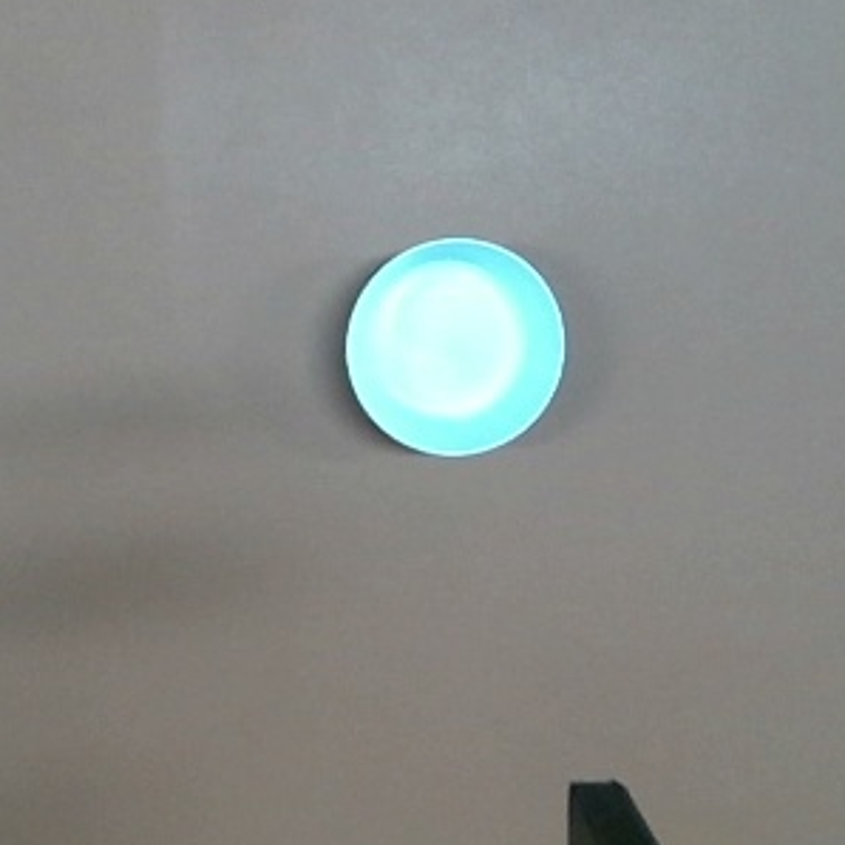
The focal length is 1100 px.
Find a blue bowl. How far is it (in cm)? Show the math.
Location: (455, 350)
Edge pixels: (455, 239), (455, 455)
Apparent size = 455 - 239 = 216 px
Physical size ≈ 12.1 cm
Depth = focal length * physical size / apparent size = 1100 * 12.1 / 216 = 61.6 cm
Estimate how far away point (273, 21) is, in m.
0.614
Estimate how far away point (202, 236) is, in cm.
63.4
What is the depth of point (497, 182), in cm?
62.9
